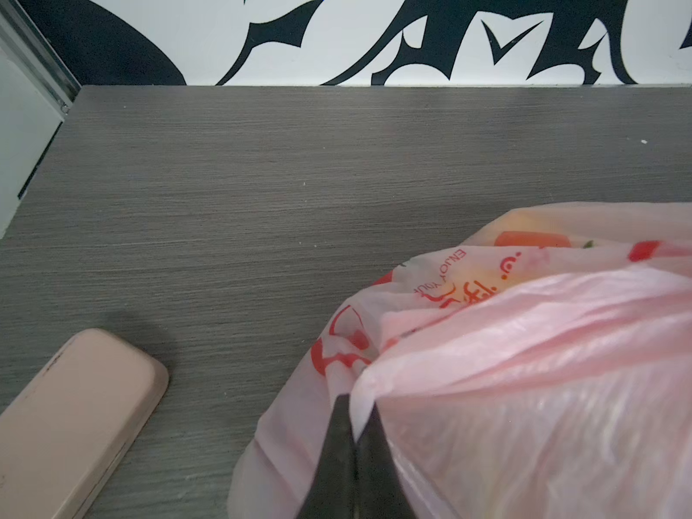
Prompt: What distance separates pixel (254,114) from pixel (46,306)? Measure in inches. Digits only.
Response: 10.5

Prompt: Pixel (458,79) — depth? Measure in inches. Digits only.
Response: 16.8

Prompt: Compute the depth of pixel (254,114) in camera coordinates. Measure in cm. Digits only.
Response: 35.6

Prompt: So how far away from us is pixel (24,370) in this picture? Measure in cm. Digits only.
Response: 22.4

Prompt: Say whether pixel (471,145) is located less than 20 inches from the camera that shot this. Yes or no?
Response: Yes

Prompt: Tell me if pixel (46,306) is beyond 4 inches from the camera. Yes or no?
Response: Yes

